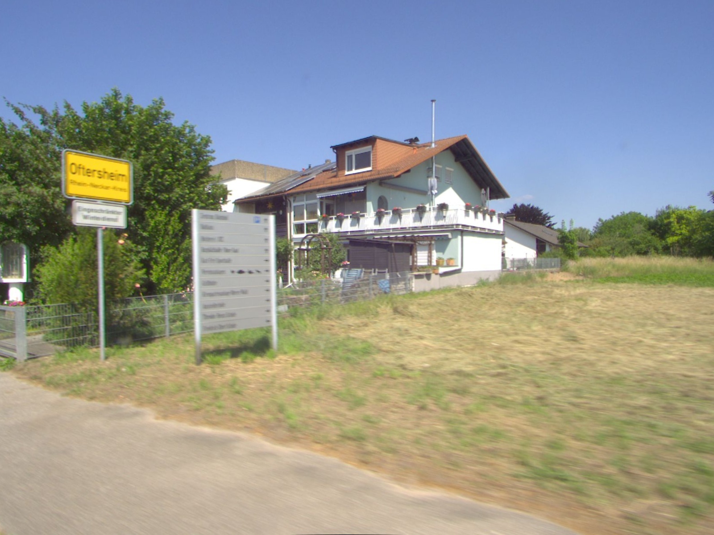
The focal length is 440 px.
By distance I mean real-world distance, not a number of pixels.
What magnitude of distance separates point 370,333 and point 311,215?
21187mm

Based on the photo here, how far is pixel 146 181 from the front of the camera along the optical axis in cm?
1225

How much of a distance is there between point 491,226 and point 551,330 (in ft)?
50.6

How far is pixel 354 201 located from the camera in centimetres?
2629

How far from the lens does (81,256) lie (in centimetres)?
778

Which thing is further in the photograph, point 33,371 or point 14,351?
point 14,351

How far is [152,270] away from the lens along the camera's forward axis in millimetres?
12166

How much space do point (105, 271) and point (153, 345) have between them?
61.9 inches

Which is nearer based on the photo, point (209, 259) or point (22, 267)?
point (209, 259)

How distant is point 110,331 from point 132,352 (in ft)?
3.63

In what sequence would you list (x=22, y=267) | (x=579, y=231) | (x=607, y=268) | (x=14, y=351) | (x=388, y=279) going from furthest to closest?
(x=579, y=231) → (x=607, y=268) → (x=388, y=279) → (x=22, y=267) → (x=14, y=351)

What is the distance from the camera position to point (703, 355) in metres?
7.26

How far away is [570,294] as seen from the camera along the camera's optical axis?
1830 centimetres

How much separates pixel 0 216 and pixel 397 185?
20.0 m

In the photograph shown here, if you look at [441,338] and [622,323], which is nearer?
[441,338]

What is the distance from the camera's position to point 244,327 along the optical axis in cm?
689

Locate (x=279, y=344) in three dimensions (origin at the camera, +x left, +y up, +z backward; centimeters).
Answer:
(147, -140, -824)

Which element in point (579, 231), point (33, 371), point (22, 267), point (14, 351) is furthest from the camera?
point (579, 231)

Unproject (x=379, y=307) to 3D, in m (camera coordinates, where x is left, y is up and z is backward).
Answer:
(-0.65, -1.11, -12.72)

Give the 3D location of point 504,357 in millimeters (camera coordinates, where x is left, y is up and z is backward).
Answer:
(-2447, -1436, -7308)

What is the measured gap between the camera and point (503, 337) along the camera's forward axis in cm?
930

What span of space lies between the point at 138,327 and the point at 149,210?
4.14 meters

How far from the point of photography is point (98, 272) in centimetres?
779
